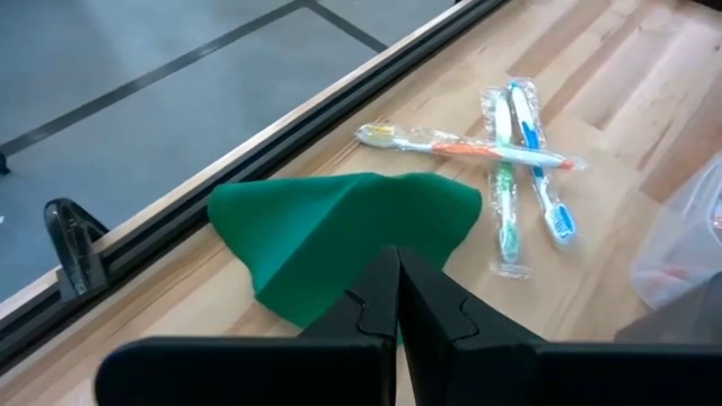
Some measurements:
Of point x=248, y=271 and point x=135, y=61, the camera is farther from point x=135, y=61.
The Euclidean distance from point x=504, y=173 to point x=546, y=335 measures 0.133 meters.
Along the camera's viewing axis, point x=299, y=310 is 0.227 meters out.
